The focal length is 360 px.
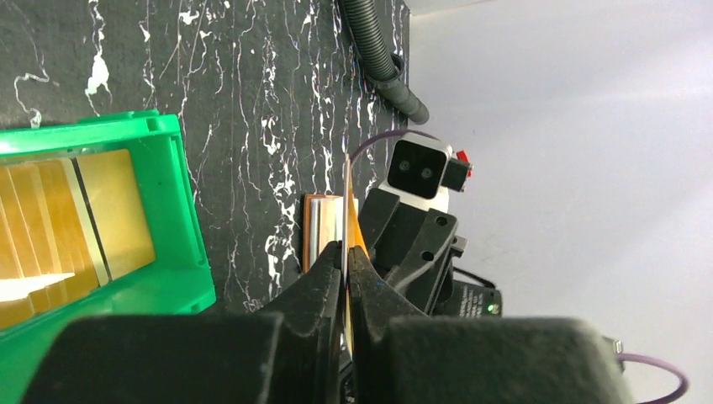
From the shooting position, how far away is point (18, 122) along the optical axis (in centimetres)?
20.5

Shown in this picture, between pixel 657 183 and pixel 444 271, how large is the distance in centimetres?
70.2

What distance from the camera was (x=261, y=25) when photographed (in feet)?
1.28

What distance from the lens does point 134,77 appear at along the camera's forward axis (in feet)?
0.87

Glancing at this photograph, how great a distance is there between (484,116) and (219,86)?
2.192 ft

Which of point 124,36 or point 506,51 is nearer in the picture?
point 124,36

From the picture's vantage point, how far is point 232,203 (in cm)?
36.1

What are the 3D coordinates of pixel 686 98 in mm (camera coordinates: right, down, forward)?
(637, -202, 680)

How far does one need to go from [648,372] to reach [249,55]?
92.4cm

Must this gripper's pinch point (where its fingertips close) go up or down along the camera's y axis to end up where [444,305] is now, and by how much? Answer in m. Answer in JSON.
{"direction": "down", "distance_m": 0.065}

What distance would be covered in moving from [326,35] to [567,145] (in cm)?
56.7

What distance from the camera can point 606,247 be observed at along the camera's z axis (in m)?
0.74

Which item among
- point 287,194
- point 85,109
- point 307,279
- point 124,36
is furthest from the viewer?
point 287,194

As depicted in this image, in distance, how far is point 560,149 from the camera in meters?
0.77

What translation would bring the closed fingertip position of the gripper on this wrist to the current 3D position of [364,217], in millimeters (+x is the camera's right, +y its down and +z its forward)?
(12, -10, 96)

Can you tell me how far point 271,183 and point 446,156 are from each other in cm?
21.9

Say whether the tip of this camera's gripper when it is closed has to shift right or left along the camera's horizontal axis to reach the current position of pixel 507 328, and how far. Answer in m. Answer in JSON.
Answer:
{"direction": "right", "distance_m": 0.017}

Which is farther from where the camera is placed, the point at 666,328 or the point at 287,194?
the point at 666,328

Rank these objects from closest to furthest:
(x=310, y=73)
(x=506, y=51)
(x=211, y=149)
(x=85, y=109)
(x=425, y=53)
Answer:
(x=85, y=109), (x=211, y=149), (x=310, y=73), (x=506, y=51), (x=425, y=53)

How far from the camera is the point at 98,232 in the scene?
237 millimetres

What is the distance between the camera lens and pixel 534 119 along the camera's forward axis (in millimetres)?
794

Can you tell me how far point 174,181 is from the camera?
25.1 cm

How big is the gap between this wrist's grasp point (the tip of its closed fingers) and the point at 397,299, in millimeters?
64

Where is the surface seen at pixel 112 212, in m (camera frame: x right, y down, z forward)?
(-0.162, 0.005, 0.246)

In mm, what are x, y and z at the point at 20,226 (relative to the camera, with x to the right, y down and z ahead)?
(-180, 12, 196)

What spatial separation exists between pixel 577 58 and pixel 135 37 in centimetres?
82.2

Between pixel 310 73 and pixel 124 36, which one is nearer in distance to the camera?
pixel 124 36
